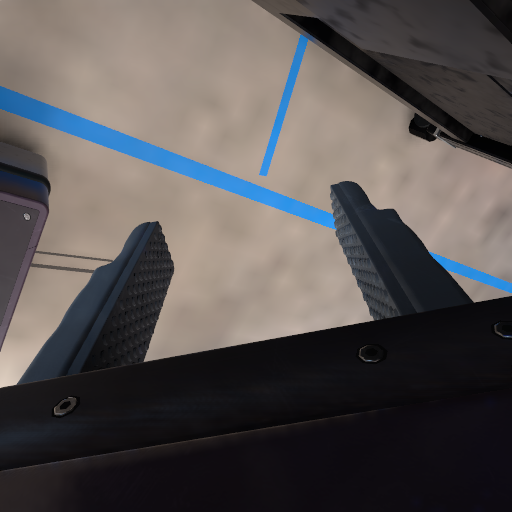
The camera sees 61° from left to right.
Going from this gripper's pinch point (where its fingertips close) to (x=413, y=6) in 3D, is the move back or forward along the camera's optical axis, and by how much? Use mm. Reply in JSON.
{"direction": "forward", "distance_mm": 24}

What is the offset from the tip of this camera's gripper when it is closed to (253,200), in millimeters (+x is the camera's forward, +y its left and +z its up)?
(822, 3, 117)

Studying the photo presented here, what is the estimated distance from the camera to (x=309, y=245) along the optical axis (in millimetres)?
1144

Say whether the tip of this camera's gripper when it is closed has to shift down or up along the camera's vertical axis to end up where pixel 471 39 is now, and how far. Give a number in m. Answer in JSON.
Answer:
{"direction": "up", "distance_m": 0.094}

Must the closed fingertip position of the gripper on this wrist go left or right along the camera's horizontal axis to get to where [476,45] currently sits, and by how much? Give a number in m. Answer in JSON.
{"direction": "right", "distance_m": 0.112}

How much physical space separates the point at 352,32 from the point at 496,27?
0.483ft

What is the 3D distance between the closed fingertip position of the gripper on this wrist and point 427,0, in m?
0.130

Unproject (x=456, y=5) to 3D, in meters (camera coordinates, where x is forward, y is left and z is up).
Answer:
(0.185, -0.085, 0.106)

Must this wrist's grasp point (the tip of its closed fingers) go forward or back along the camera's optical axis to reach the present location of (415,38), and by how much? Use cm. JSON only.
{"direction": "forward", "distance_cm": 6.9}

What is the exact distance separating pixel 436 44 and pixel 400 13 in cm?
3.2

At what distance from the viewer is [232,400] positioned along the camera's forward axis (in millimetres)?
65

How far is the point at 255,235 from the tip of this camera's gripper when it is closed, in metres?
0.875

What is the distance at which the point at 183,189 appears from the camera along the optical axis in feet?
3.036

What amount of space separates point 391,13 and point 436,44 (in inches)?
1.29

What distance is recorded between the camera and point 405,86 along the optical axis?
78.4cm

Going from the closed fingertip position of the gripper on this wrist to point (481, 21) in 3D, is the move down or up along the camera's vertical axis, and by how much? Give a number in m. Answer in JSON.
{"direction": "up", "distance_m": 0.089}

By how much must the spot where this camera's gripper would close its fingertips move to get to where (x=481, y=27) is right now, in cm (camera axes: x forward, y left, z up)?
(0.8, -10.3, 8.9)

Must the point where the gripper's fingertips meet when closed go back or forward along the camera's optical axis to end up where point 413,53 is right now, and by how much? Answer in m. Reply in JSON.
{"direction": "forward", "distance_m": 0.101}

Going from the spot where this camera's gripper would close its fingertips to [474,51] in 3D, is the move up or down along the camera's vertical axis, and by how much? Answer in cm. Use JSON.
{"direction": "up", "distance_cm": 9.4}

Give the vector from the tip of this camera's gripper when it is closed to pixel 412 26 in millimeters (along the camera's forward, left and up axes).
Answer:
(52, -88, 113)
